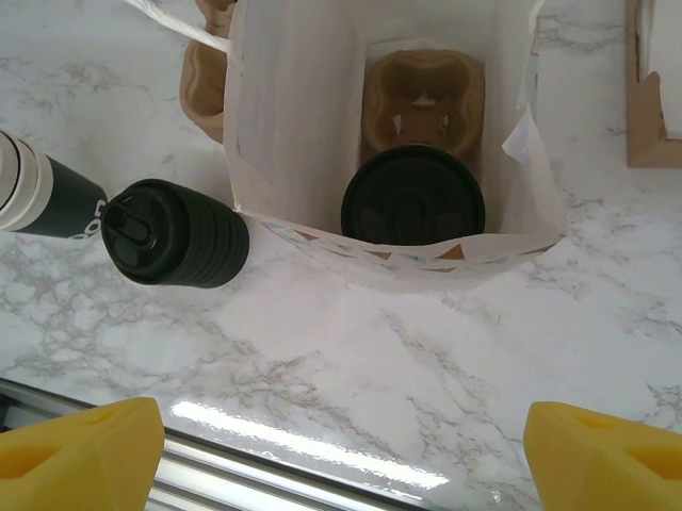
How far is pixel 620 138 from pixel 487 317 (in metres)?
0.204

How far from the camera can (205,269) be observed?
37.0 centimetres

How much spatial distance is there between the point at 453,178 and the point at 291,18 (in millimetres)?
125

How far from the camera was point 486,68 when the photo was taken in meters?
0.363

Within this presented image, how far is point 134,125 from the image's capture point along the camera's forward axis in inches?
18.82

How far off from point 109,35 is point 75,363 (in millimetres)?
389

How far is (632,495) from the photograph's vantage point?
6.1 cm

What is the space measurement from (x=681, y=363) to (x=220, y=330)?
0.413 meters

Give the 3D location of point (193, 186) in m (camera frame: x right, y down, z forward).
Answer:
(-0.159, -0.078, 0.453)

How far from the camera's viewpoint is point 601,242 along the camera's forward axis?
37.0 cm

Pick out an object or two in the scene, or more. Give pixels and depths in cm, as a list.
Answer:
- brown pulp carrier (425, 89): 40.6 cm
- brown cardboard box (652, 96): 33.6 cm
- white paper bag (289, 128): 22.3 cm
- takeout coffee (415, 196): 25.3 cm

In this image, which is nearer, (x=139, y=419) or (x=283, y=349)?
(x=139, y=419)

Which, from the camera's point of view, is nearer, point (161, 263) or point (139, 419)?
point (139, 419)

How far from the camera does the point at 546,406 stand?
3.38 inches

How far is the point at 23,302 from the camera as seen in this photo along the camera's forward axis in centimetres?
47.1

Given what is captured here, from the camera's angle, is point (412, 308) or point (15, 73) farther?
point (15, 73)

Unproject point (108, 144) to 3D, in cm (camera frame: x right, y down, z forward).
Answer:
(-26.9, -13.3, 48.1)

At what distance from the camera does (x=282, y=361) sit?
1.335ft
